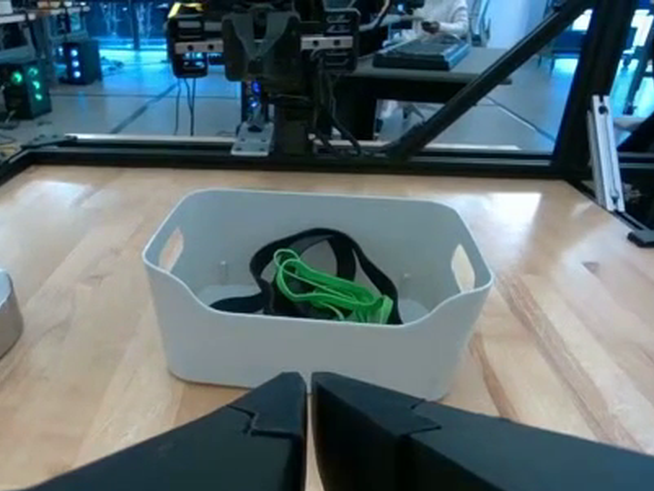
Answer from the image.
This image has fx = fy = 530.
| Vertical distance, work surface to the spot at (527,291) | 0 inches. |
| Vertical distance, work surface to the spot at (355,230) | 2 inches. |
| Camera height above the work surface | 9 inches. |
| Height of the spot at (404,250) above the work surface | 2 inches. |
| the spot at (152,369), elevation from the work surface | 0 inches. |
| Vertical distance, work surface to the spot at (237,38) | 7 inches. |
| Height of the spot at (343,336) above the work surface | 2 inches. |
